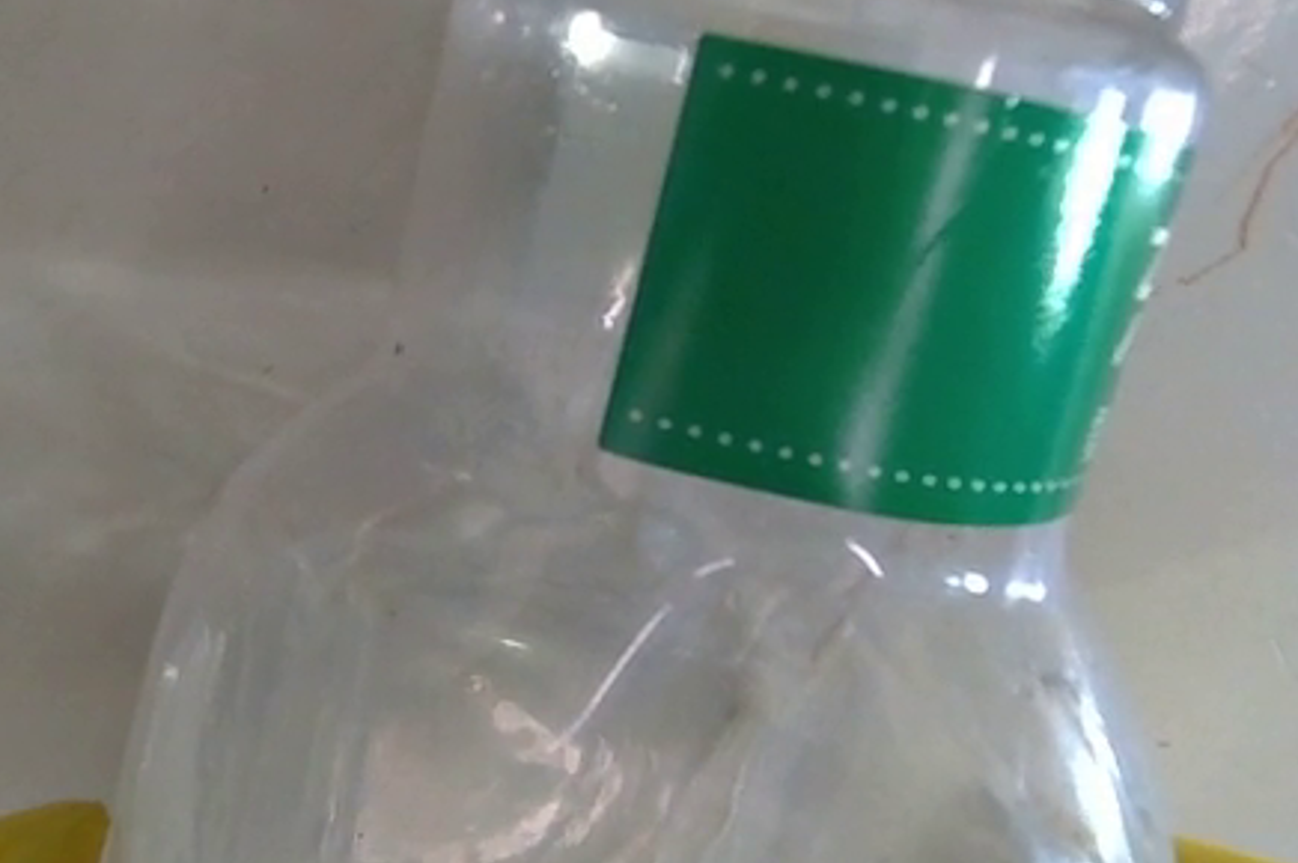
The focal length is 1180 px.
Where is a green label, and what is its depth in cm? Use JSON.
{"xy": [897, 278], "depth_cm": 7.6}
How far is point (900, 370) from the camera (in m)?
0.08
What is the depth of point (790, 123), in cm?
7.5
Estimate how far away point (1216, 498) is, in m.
0.10
